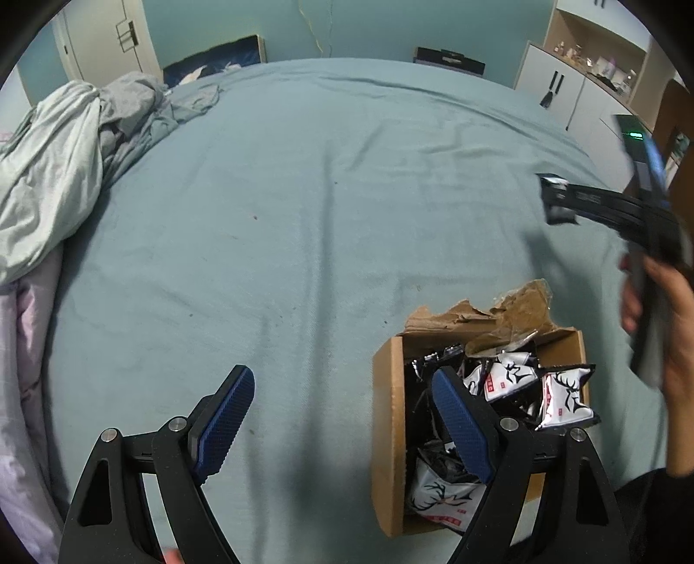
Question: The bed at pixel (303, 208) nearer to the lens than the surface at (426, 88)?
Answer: Yes

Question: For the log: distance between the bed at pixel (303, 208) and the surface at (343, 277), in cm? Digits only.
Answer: 10.1

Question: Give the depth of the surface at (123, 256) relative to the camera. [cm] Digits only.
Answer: 26.2

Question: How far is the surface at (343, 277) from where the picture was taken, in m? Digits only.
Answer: 0.253

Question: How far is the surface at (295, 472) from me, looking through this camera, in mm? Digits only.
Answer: 178

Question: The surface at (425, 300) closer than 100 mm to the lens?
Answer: No

